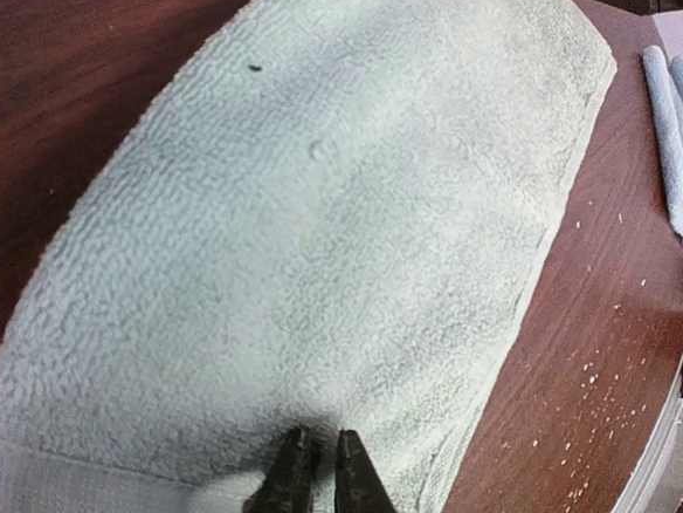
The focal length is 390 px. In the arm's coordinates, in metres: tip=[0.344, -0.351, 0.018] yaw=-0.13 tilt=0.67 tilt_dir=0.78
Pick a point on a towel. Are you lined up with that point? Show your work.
Towel: pixel (310, 244)
Going straight down, the gripper lands at: (322, 447)
Gap right in the picture ≈ -0.006 m
Gap up in the picture ≈ 0.053 m
Picture right, in the arm's axes = (cos(yaw), sin(yaw)) = (cos(-0.13), sin(-0.13)) = (0.992, -0.130)
Picture up, in the arm's axes = (-sin(yaw), cos(yaw)) = (0.130, 0.992)
Move = gap right * picture right + gap up * picture up = -0.006 * (0.992, -0.130) + 0.053 * (0.130, 0.992) = (0.001, 0.053) m
New position = tip + move = (0.344, -0.351) + (0.001, 0.053) = (0.345, -0.298) m
Length of the move = sqrt(0.001^2 + 0.053^2) = 0.053 m
Lined up (within 0.02 m)? 0.053 >= 0.02, so no
